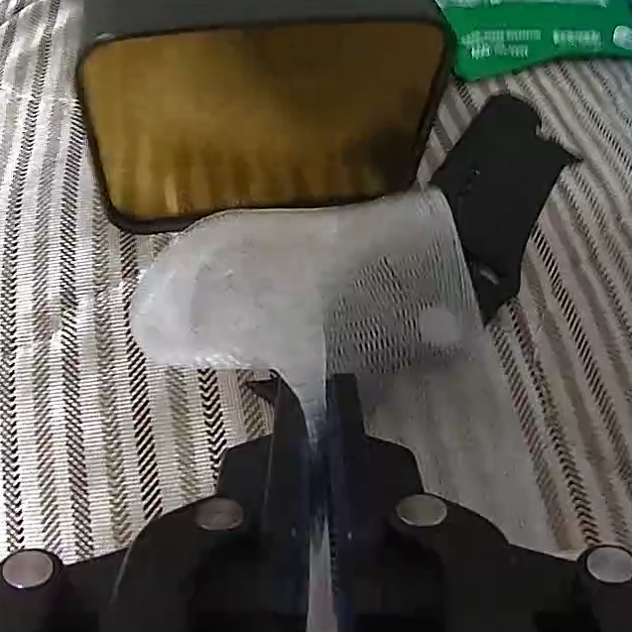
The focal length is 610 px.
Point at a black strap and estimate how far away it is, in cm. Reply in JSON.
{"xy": [506, 183], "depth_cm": 17.5}
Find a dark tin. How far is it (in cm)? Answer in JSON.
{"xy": [248, 16], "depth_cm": 11.0}
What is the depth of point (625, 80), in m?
0.218
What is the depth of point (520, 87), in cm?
20.4
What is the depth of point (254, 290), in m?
0.132
